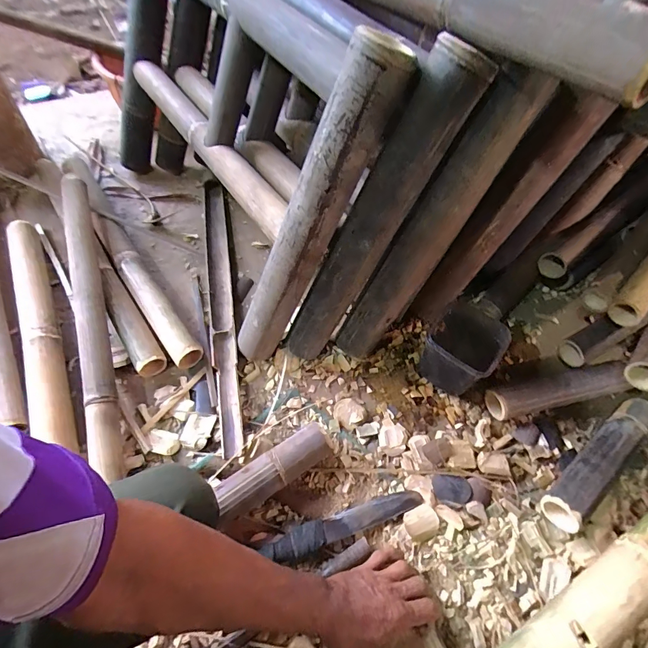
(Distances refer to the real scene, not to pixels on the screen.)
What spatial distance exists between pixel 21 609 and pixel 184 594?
0.396ft

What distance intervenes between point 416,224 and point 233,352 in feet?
1.248

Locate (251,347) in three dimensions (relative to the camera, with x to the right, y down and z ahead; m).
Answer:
(-0.127, 0.042, 0.666)

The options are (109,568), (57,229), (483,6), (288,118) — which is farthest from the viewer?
(57,229)

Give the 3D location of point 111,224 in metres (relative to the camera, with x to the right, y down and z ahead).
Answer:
(-0.435, -0.204, 0.780)

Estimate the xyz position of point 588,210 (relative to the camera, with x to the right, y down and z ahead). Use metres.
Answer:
(0.552, -0.237, 0.795)

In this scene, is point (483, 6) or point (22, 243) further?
point (22, 243)

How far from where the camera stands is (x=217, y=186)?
34.39 inches

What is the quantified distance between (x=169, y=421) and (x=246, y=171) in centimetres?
42.4

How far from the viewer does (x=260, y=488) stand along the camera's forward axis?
0.540m

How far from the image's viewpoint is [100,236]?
2.559 ft

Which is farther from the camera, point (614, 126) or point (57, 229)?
point (57, 229)

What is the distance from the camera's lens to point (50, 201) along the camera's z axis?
844 mm

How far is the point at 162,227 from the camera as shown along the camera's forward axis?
33.70 inches

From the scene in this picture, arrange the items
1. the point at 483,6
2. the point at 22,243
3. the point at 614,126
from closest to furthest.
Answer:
the point at 483,6 → the point at 614,126 → the point at 22,243

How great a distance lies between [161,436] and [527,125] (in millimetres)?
666

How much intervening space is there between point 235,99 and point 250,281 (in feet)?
1.085

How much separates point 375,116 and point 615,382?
1.939 ft

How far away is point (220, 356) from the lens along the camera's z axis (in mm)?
675

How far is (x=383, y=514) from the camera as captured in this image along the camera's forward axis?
1.856 ft

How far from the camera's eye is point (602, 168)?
31.70 inches

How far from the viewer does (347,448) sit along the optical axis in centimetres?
62.1

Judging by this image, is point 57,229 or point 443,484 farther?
point 57,229
